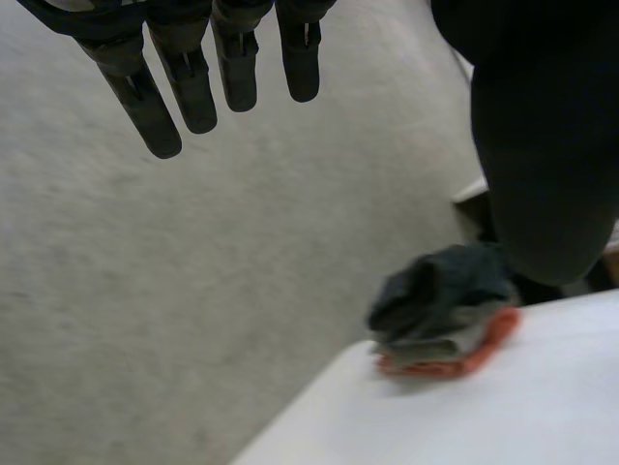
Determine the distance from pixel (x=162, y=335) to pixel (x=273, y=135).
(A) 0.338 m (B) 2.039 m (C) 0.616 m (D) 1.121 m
(C)
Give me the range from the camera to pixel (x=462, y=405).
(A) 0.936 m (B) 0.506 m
(B)
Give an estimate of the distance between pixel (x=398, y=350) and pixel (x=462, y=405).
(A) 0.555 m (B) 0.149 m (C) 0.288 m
(B)
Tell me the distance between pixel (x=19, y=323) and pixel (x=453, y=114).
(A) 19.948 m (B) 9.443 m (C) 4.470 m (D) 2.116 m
(D)
